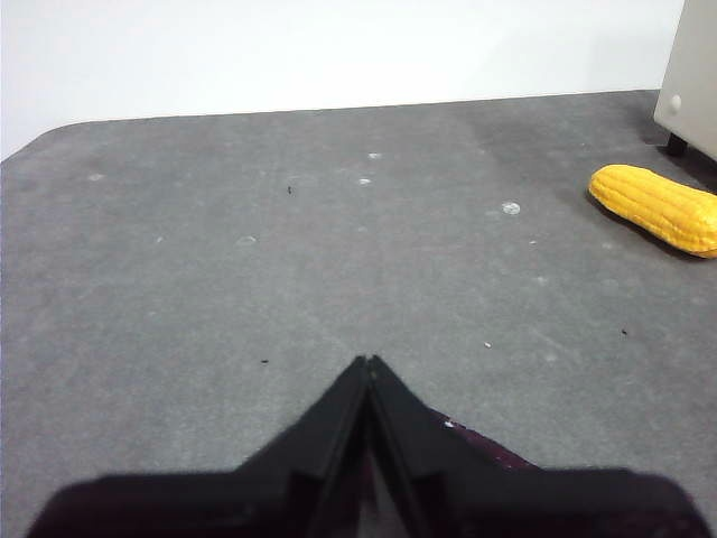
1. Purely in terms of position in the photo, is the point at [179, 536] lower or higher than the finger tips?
lower
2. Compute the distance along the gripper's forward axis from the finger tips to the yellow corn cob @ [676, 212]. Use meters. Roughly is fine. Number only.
0.26
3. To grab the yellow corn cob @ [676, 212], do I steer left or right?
right
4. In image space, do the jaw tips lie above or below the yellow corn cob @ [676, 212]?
below
